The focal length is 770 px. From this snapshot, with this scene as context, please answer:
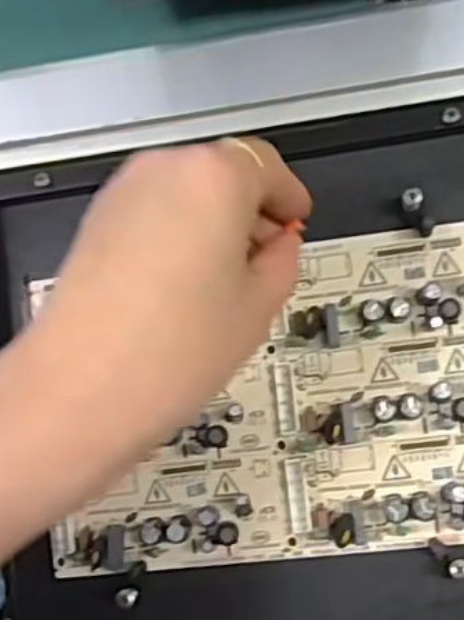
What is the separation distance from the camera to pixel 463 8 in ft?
1.142

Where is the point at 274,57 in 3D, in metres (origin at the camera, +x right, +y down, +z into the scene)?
(0.019, -0.114, 0.363)

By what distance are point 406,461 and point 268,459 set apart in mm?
60

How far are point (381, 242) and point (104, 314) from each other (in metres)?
0.158

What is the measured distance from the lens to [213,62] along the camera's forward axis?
14.18 inches

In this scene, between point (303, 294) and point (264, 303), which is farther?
point (303, 294)

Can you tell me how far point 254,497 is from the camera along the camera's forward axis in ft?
1.098

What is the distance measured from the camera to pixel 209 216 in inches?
8.96

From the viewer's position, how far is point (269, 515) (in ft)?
1.090

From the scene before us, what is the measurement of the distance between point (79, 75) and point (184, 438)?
0.174m

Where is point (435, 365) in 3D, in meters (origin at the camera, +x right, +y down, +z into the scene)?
(0.088, 0.025, 0.330)

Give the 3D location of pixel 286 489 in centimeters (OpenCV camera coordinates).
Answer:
(2.4, 7.9, 33.2)

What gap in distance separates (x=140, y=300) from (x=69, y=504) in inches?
2.47

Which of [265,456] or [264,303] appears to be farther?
[265,456]

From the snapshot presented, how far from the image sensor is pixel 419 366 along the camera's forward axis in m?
0.331

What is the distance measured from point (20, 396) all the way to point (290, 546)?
0.518 feet

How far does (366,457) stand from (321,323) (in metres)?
0.061

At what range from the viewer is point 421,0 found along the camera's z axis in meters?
0.352

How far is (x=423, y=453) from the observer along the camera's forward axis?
0.326 metres

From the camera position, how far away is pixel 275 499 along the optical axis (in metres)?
0.333
